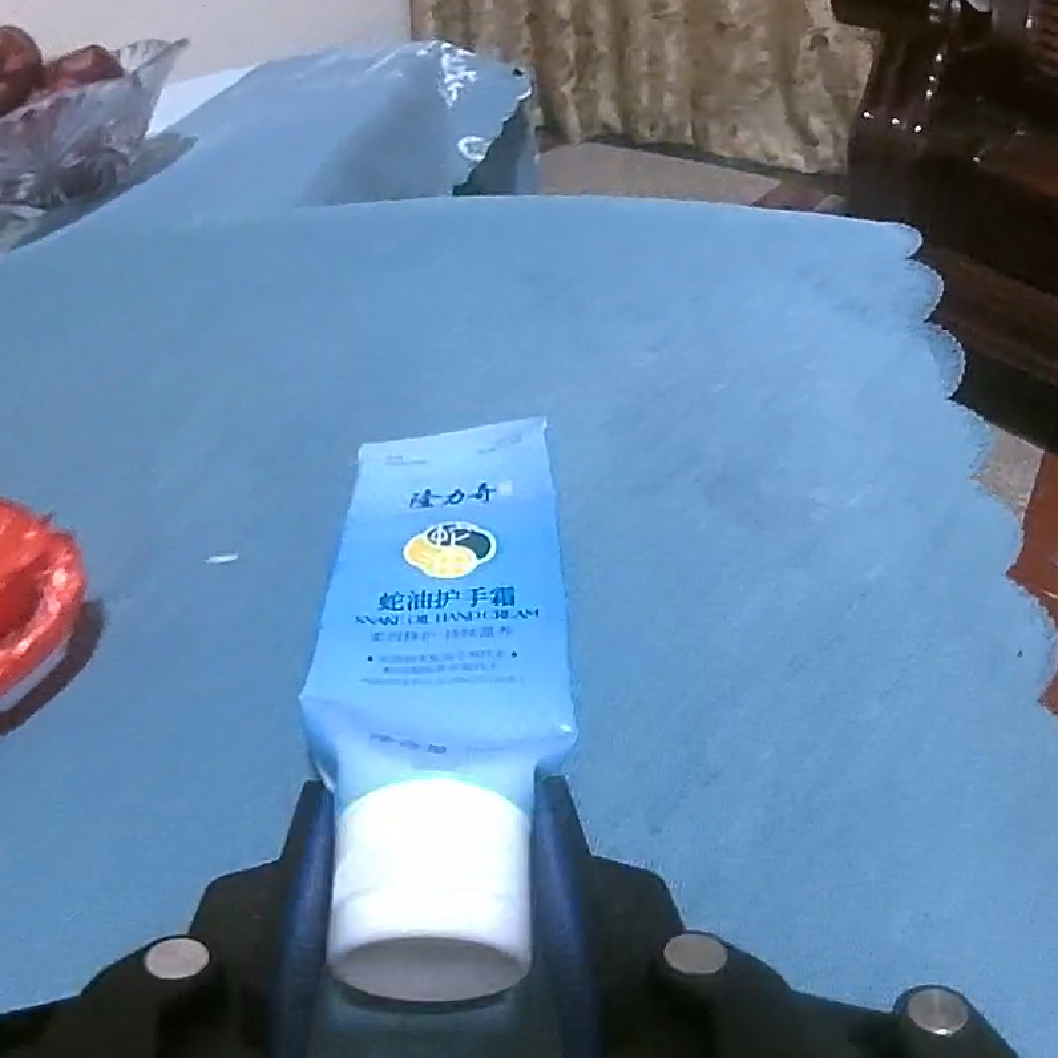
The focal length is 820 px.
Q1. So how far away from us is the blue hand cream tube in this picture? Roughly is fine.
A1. 0.13m

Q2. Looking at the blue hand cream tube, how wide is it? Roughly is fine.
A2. 0.04m

